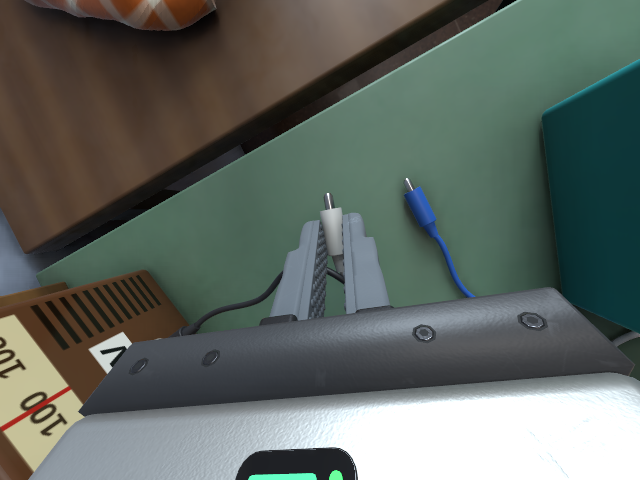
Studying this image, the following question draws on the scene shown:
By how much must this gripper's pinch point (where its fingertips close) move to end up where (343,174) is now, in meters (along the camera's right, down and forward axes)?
(0.009, -0.045, 0.046)

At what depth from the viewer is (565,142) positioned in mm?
155

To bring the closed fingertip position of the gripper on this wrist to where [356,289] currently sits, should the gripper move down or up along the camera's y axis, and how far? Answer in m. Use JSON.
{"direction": "down", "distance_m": 0.022}

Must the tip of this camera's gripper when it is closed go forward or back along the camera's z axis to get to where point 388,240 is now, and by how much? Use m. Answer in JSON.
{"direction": "forward", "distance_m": 0.046}

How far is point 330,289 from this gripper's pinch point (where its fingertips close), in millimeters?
72

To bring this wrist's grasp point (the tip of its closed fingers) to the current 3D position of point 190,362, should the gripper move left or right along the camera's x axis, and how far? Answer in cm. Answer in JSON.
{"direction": "left", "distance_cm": 4.0}

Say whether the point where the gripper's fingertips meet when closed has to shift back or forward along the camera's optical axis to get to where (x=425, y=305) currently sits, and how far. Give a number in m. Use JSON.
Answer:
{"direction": "back", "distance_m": 0.090}

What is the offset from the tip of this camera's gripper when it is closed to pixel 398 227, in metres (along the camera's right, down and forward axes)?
(0.050, -0.005, 0.044)

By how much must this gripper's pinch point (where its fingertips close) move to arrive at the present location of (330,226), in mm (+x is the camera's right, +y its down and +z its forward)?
(-3, -3, -8)

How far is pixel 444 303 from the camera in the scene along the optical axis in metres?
0.06

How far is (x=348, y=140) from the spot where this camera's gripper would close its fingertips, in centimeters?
8.2

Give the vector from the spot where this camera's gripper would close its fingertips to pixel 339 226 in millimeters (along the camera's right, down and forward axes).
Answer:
(2, -3, -8)

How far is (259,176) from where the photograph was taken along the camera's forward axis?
0.21 metres

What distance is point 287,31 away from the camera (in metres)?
0.19

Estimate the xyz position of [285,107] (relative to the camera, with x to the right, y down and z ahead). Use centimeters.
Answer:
(-2.7, -10.6, 21.0)

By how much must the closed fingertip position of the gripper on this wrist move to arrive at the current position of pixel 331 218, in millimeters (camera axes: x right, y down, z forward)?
(-2, -7, -9)

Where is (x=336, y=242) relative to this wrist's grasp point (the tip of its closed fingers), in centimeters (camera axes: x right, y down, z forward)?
(0.1, 0.6, -0.8)

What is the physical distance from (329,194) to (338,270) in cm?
4.3
